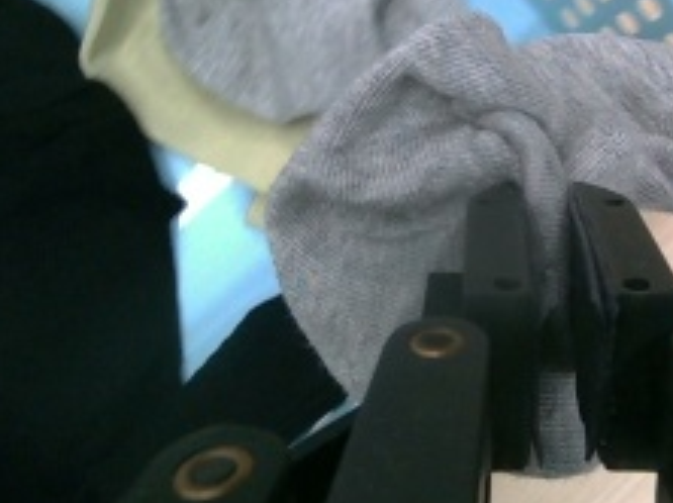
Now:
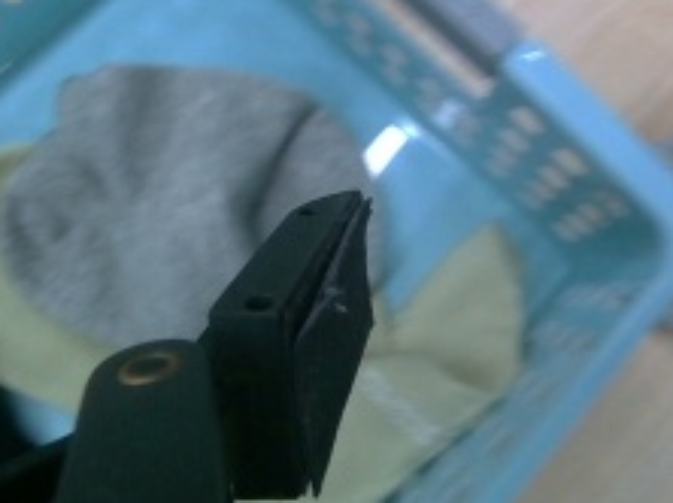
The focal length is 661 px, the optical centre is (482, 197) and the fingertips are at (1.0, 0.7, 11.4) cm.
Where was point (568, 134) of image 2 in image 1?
out of view
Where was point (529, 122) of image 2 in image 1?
out of view
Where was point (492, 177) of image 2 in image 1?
[563, 26]
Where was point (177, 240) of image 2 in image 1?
[330, 28]
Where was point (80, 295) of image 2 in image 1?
[228, 68]
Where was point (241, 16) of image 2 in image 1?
out of view
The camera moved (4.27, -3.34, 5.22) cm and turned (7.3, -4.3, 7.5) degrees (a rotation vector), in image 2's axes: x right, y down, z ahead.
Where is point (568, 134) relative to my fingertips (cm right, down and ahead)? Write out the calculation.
Same point in image 1: out of view, so can't triangulate
Depth ≈ 15.7 cm
Right of the camera = (x - centre x) * depth / focal length = (568 - 482) * 15.7 / 661 = 2.0 cm
Down from the camera = (y - centre y) * depth / focal length = (134 - 197) * 15.7 / 661 = -1.5 cm
From the fingertips = (right, down, depth) - fingertips = (2.0, -1.5, 15.7) - (1.0, 0.7, 11.4) = (1.0, -2.2, 4.3) cm
If I closed now, would that point be between the fingertips? no
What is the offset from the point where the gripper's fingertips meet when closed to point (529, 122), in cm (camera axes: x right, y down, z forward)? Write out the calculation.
Same point in image 1: out of view, so can't triangulate
Depth ≈ 16.8 cm
Right of the camera = (x - centre x) * depth / focal length = (529 - 482) * 16.8 / 661 = 1.2 cm
Down from the camera = (y - centre y) * depth / focal length = (122 - 197) * 16.8 / 661 = -1.9 cm
From the fingertips = (right, down, depth) - fingertips = (1.2, -1.9, 16.8) - (1.0, 0.7, 11.4) = (0.2, -2.6, 5.4) cm
If I closed now, would that point be between the fingertips? no
